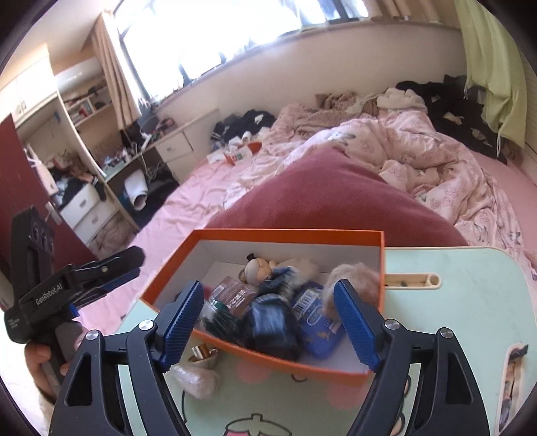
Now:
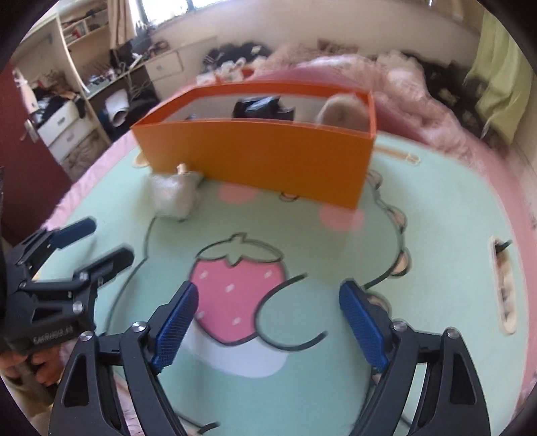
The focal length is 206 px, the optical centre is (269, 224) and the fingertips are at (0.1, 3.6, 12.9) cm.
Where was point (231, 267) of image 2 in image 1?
out of view
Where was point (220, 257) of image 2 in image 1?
[243, 431]
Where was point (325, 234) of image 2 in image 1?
[328, 411]
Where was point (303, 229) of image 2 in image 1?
[309, 409]
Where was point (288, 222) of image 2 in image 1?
[297, 404]
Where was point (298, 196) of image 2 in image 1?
[306, 379]
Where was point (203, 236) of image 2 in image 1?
[228, 411]
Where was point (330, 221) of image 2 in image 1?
[335, 399]
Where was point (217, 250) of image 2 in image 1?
[241, 425]
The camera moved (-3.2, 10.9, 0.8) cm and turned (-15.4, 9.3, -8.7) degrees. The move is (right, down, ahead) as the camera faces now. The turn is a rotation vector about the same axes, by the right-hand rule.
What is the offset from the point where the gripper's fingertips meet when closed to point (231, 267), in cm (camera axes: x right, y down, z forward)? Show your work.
In image 1: out of view, so can't triangulate
Depth by eye: about 12.3 cm
Right of the camera = (x - centre x) * depth / focal length = (231 - 269) * 12.3 / 206 = -2.3 cm
Down from the camera = (y - centre y) * depth / focal length = (267 - 224) * 12.3 / 206 = 2.6 cm
Offset = (right, down, depth) - fingertips = (-2.3, 2.6, 12.3) - (0.1, 3.6, 12.9) = (-2.4, -1.0, -0.6) cm
Between the fingers? maybe
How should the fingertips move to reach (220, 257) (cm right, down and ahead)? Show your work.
In image 1: (243, 431)
Lens distortion: too large to triangulate
Depth by eye: about 12.8 cm
Right of the camera = (x - centre x) * depth / focal length = (220 - 269) * 12.8 / 206 = -3.0 cm
Down from the camera = (y - centre y) * depth / focal length = (257 - 224) * 12.8 / 206 = 2.1 cm
Offset = (right, down, depth) - fingertips = (-3.0, 2.1, 12.8) - (0.1, 3.6, 12.9) = (-3.1, -1.5, -0.1) cm
Between the fingers? maybe
